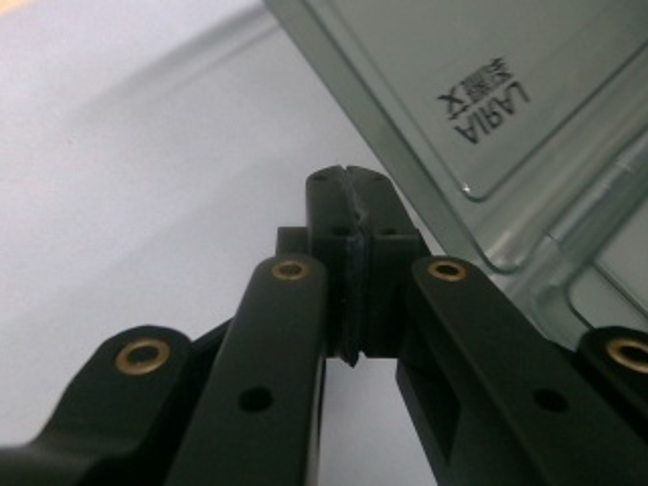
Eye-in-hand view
How far is the point at (x=110, y=118) from me, looking through this camera? (Unit: metres)
Answer: 0.134 meters
The point at (x=47, y=361) vs the point at (x=110, y=86): is the first one farther from the camera? Answer yes or no.
Answer: no
Could you check which is nearer to the camera, the point at (x=545, y=416) or the point at (x=27, y=69)?
Answer: the point at (x=545, y=416)
